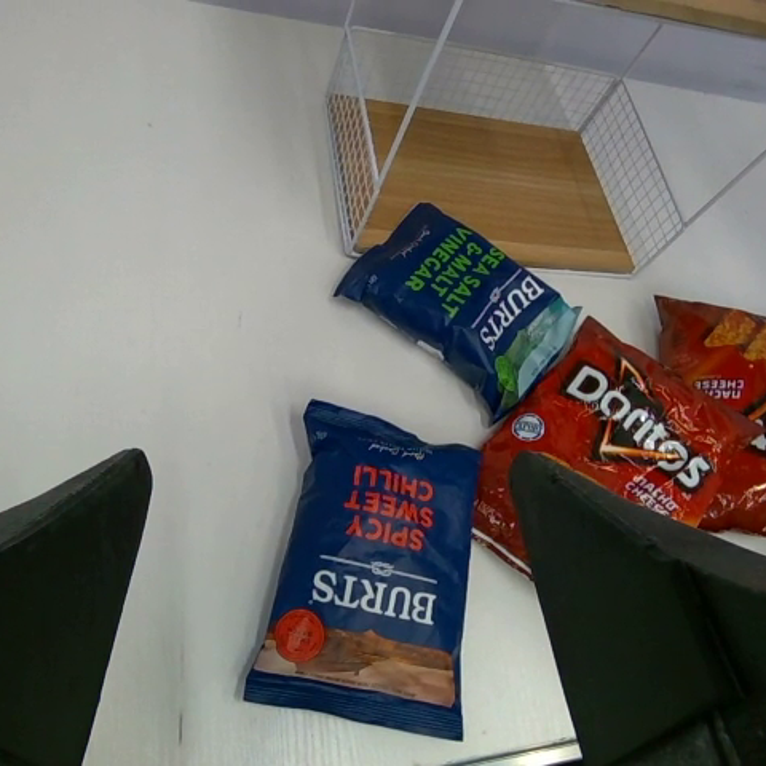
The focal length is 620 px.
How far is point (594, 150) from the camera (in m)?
0.700
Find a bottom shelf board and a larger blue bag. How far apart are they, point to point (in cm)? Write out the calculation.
Bottom shelf board: at (519, 182), depth ≈ 62.2 cm
Larger blue bag: at (366, 621), depth ≈ 37.0 cm
Difference in the image plane ≈ 38.2 cm
Depth difference = 62.2 − 37.0 = 25.2 cm
Distance = √(difference in the image plane² + depth difference²) = √(38.2² + 25.2²) = 45.8 cm
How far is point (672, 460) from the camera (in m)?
0.465
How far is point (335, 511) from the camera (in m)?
0.391
